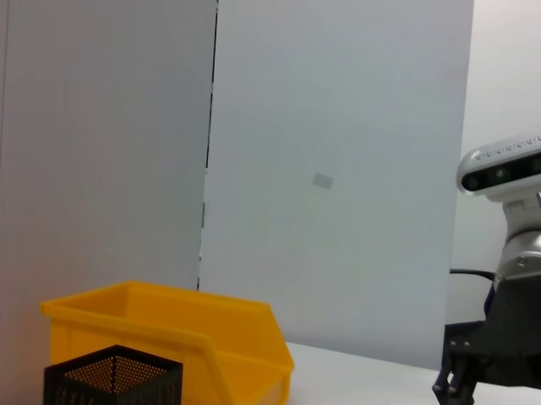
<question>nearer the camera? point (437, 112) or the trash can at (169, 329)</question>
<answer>the trash can at (169, 329)</answer>
